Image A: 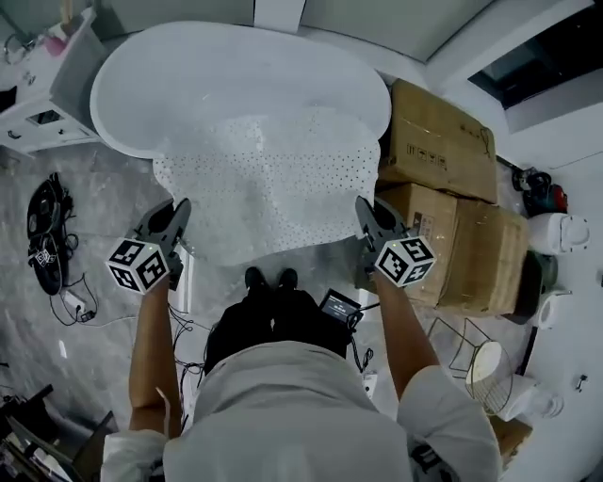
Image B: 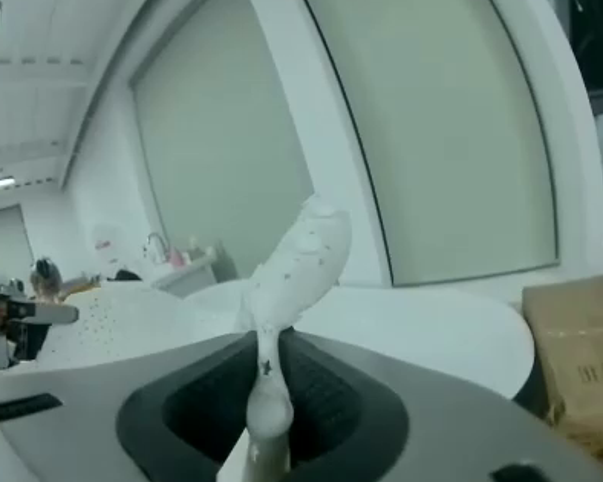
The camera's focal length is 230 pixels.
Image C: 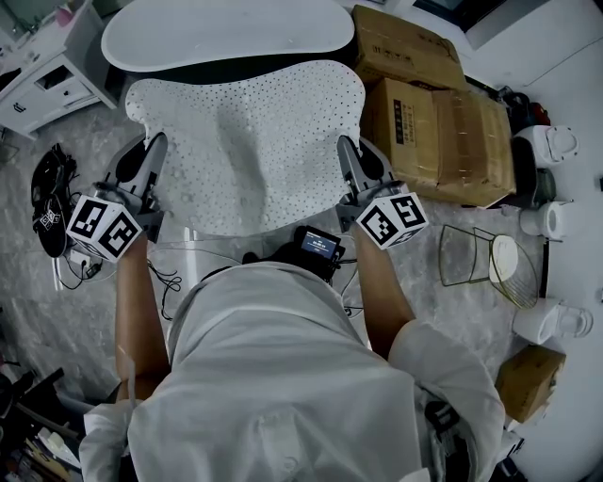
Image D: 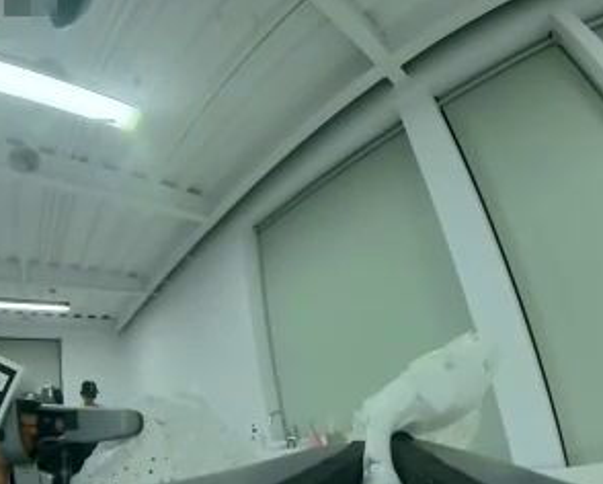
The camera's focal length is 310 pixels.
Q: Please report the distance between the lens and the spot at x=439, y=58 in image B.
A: Approximately 0.70 meters.
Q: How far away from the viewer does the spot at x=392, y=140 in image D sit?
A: I'd estimate 1.88 meters.
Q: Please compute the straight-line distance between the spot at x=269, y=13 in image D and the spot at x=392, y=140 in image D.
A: About 1.01 meters apart.
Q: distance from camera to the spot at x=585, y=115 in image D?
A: The spot at x=585, y=115 in image D sits about 1.05 meters away.
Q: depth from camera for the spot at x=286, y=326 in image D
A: 2.19 meters, roughly.
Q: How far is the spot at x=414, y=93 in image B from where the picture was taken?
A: Close to 0.80 meters.
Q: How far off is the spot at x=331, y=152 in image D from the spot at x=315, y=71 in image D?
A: Around 0.52 meters, point to point.
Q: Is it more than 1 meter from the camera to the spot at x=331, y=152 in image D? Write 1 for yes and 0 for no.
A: 1
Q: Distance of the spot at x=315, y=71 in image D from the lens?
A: Depth: 1.81 meters.
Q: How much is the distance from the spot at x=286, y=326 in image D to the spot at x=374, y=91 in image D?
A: That's roughly 1.69 meters.
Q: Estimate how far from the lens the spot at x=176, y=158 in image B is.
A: That's 1.52 meters.
